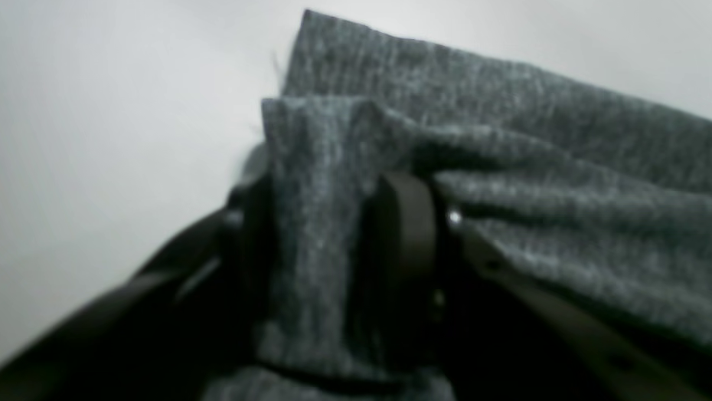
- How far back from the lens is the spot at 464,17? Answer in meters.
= 0.154
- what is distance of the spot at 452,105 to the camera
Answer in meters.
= 0.134
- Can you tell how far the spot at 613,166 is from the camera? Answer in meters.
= 0.143
